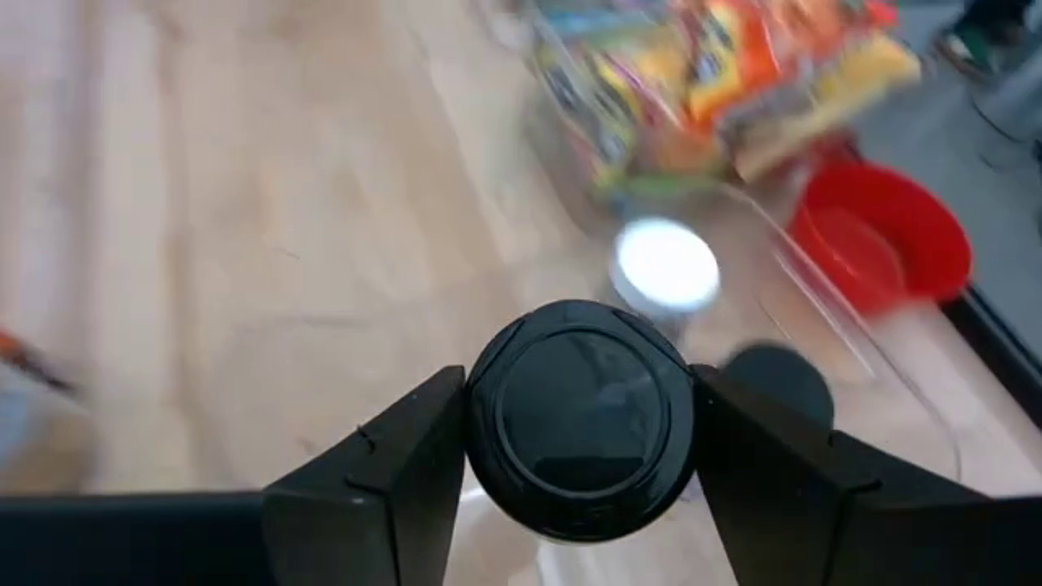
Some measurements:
Input: Is the black-lidded jar at [578, 414]'s width under 0.6in? (yes/no)
Output: No.
Input: what is distance of the black-lidded jar at [578, 414] to the camera
Reply in plain English.
Output: I'd estimate 3.5in.
